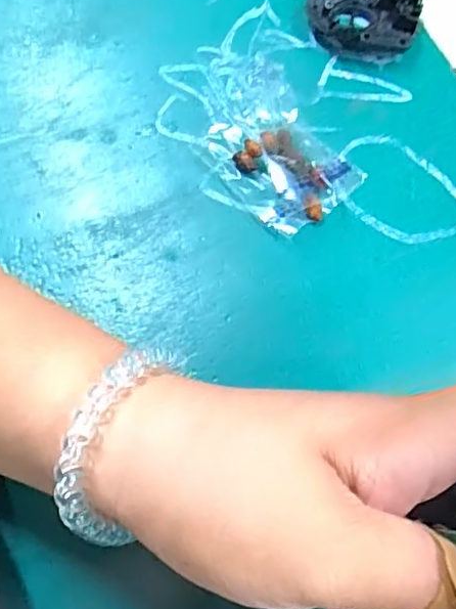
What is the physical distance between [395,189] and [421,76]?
0.245 ft

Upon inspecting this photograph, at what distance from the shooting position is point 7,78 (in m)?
0.319

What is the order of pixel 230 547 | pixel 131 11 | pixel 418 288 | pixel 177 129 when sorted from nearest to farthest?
pixel 230 547 → pixel 418 288 → pixel 177 129 → pixel 131 11

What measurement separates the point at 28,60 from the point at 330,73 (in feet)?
0.551

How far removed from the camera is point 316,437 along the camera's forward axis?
0.142 meters

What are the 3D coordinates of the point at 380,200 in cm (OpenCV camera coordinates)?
(7.5, -5.1, 28.9)

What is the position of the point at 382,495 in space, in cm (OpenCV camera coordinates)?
(3.7, 4.6, 14.3)

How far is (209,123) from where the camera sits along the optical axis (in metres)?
0.306

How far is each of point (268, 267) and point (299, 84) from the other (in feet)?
0.366

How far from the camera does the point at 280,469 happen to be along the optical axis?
5.41 inches

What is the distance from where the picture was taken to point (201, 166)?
296mm

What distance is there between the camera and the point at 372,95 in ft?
1.027

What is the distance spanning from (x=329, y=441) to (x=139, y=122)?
223 mm

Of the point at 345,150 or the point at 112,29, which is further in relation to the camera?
the point at 112,29

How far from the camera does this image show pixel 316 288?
271 mm

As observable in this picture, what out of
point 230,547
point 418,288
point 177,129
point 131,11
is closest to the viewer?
point 230,547

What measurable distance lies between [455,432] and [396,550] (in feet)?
0.108

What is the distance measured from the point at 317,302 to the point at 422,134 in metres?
0.109

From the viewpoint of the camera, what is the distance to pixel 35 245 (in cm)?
28.4

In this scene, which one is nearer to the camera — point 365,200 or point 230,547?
point 230,547

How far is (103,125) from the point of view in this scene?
308mm

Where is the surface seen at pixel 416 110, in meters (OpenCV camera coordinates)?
(0.098, -0.102, 0.308)

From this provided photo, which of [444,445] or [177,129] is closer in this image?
[444,445]
